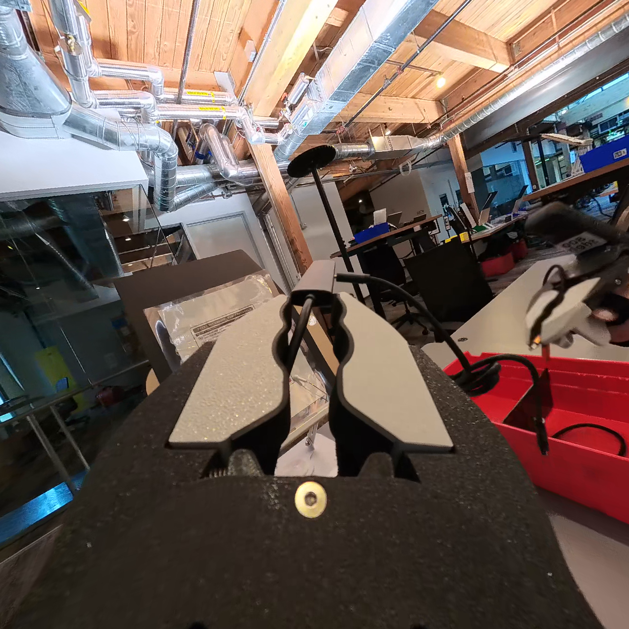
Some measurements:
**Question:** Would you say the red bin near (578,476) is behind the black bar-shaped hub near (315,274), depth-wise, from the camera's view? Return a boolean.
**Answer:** true

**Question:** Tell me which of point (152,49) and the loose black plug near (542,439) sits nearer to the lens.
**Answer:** loose black plug near (542,439)

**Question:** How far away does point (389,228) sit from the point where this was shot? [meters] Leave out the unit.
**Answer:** 2.60

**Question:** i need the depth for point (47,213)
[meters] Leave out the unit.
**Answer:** 3.20

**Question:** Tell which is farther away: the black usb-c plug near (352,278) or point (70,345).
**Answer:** point (70,345)

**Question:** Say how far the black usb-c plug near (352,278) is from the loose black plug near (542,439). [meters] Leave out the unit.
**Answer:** 0.34

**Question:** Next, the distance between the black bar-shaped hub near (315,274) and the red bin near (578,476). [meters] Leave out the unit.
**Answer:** 0.42

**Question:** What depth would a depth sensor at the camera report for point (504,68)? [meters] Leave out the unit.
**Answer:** 4.29

